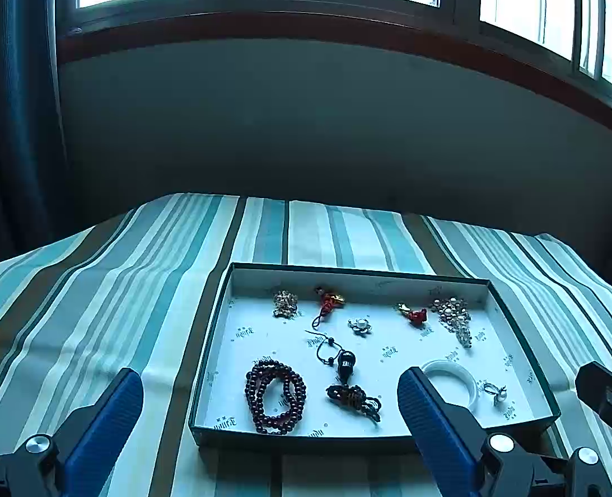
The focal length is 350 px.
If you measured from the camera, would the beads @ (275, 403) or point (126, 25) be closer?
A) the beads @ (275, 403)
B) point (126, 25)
A)
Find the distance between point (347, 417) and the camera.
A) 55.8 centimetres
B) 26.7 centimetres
B)
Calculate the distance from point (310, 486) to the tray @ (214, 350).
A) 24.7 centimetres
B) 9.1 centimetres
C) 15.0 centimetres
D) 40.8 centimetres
C)
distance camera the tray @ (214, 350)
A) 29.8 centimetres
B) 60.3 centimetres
A)
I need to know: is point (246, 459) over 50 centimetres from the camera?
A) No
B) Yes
A)
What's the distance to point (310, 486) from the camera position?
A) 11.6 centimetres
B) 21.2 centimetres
B)
